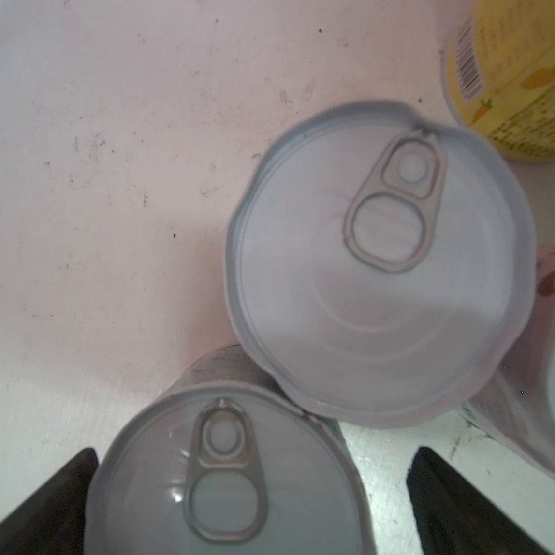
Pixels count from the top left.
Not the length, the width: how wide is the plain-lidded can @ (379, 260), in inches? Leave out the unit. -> 2.9
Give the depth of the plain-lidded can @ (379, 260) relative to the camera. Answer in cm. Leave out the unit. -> 8.0
